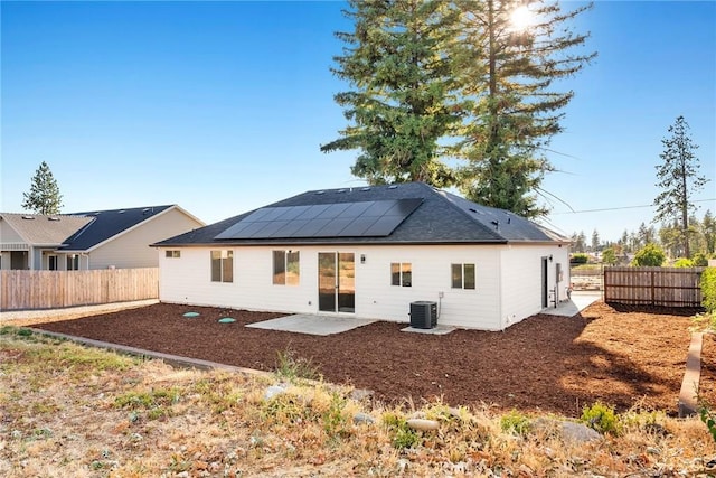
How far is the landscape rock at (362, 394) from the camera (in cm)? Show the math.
Edge pixels: (349, 394), (372, 395)
Actual span ≈ 30.2 cm
Span in the image = √((372 - 349)² + (395 - 394)²) = 23 px
Focal length ≈ 440 px
Distance from the camera = focal length · actual span / span in the image = 440 · 30.2 / 23 = 577.7 cm
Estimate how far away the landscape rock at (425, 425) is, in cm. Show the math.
Edge pixels: (406, 422), (439, 427)
Actual span ≈ 32.9 cm
Span in the image = √((439 - 406)² + (427 - 422)²) = 33 px
Distance from the camera = focal length · actual span / span in the image = 440 · 32.9 / 33 = 438.7 cm
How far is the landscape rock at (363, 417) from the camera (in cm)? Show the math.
Edge pixels: (353, 418), (374, 419)
Actual span ≈ 22.2 cm
Span in the image = √((374 - 353)² + (419 - 418)²) = 21 px
Distance from the camera = focal length · actual span / span in the image = 440 · 22.2 / 21 = 465.1 cm
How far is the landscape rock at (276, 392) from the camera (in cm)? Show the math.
Edge pixels: (264, 395), (285, 387)
Actual span ≈ 27.8 cm
Span in the image = √((285 - 264)² + (395 - 387)²) = 22 px
Distance from the camera = focal length · actual span / span in the image = 440 · 27.8 / 22 = 556.0 cm
